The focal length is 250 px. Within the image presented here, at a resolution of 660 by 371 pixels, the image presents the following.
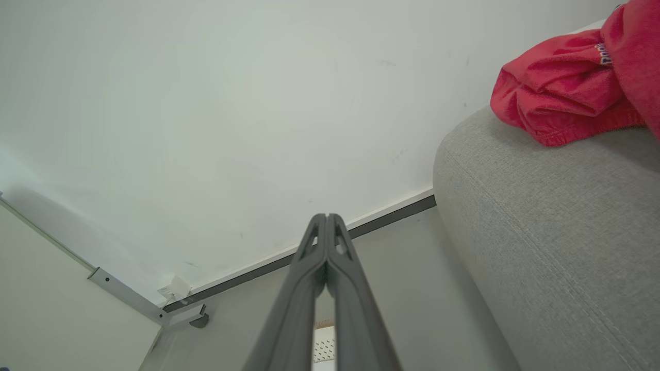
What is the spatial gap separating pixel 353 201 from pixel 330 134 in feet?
0.725

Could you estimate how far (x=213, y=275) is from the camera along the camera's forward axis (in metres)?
0.979

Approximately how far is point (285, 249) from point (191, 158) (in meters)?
0.416

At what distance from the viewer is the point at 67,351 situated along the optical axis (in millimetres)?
645

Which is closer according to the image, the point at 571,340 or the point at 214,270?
the point at 571,340

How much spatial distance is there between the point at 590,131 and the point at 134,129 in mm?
884

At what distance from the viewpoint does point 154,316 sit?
881mm

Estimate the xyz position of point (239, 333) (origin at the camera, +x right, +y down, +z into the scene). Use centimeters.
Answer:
(-28.8, 41.6, 80.1)

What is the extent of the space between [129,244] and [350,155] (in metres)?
0.859

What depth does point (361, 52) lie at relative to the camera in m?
0.546

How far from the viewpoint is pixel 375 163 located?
69.6 centimetres

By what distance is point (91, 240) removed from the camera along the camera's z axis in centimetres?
89.2

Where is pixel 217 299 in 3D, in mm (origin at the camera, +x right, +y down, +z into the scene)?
(-446, 379, 1001)

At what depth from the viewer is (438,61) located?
1.812 ft

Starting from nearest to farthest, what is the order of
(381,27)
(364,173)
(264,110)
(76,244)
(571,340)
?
1. (571,340)
2. (381,27)
3. (264,110)
4. (364,173)
5. (76,244)

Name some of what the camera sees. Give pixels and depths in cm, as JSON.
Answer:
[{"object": "clothing", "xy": [562, 87], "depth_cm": 20.7}]

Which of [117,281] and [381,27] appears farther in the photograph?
[117,281]

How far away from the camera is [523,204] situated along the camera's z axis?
240 mm
